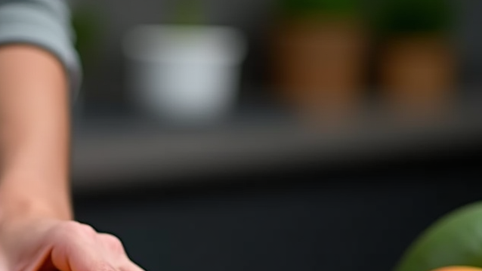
**Question:** The white pot at x=184, y=70 from the terracotta pot at x=320, y=63, distance? In metres, please. Roughly is fine.
**Answer:** roughly 0.3 m

**Question:** Exceeds 0.067 m in width: the white pot at x=184, y=70?
**Answer:** yes

**Question:** distance from camera to the white pot at x=184, y=70? In metres, please. Roughly is fine.
**Answer:** roughly 1.9 m

**Question:** distance from camera to the terracotta pot at x=320, y=63? In metres, please. Roughly is fine.
**Answer:** roughly 2.2 m

